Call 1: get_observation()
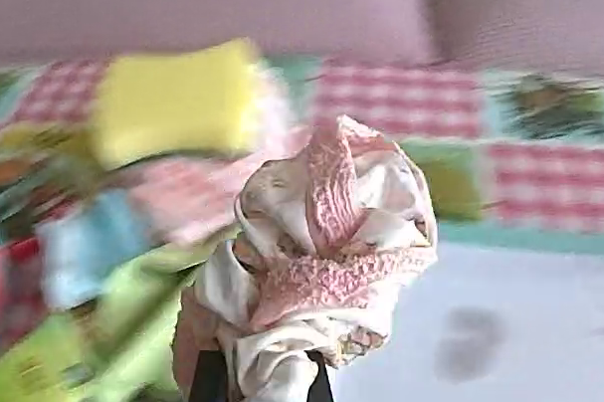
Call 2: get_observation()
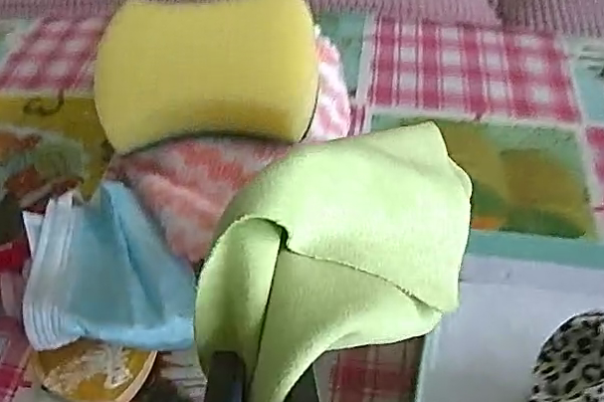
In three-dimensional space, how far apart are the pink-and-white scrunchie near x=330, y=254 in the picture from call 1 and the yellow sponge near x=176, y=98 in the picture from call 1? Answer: 25 centimeters
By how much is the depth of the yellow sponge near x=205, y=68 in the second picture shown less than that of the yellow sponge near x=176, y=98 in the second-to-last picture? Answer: 9 centimeters
